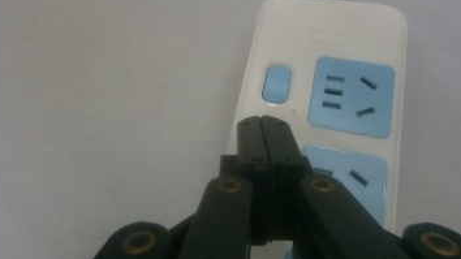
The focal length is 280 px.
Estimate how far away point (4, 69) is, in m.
0.178
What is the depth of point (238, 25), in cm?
17.2
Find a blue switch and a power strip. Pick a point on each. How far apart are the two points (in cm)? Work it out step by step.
Blue switch: pixel (279, 73), depth ≈ 13.0 cm
Power strip: pixel (324, 78), depth ≈ 12.7 cm
Offset across the image ≈ 2.0 cm
Depth offset = 13.0 − 12.7 = 0.3 cm
Distance = √(offset across the image² + depth offset²) = √(2.0² + 0.3²) = 2.0 cm
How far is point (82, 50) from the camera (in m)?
0.177
